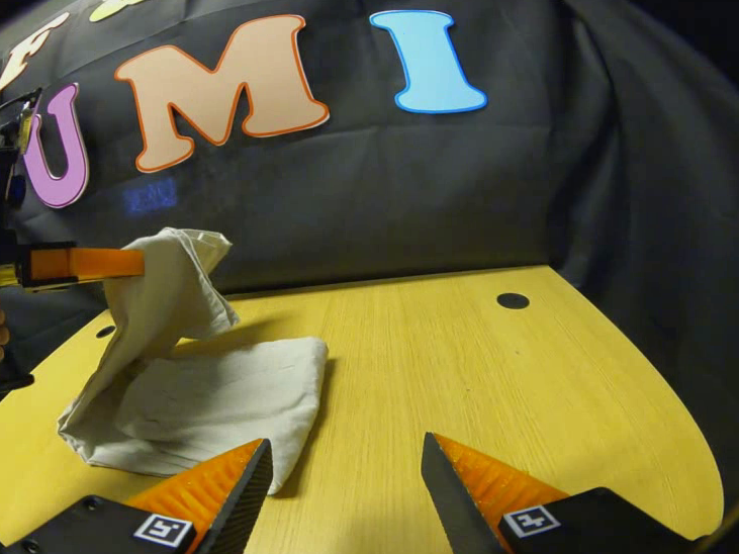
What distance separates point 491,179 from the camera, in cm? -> Seen from the camera, point 491,179 lies at a depth of 54.1cm.
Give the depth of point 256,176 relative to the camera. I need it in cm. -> From the lens, point 256,176 is about 52.0cm away.
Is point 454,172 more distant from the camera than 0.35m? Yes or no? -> yes
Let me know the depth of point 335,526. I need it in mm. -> Point 335,526 lies at roughly 185mm from the camera.
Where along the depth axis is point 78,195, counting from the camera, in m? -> Point 78,195 appears at a camera distance of 0.457m.
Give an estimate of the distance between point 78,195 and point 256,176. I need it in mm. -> distance from point 78,195 to point 256,176 is roughly 418mm
